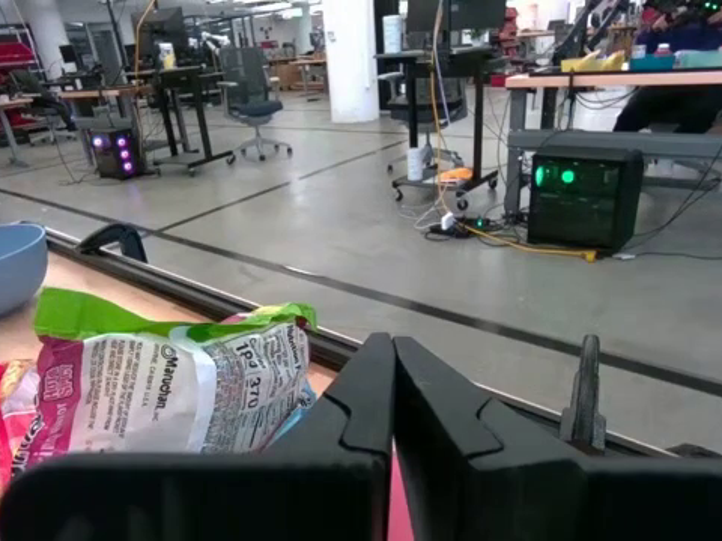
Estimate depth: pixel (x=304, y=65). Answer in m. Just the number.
6.22
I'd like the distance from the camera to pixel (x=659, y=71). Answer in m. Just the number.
2.33
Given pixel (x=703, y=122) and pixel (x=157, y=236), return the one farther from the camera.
pixel (x=157, y=236)
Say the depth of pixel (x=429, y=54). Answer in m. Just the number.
2.96
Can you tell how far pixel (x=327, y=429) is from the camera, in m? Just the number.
0.06
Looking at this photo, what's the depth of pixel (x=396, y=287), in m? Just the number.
2.40
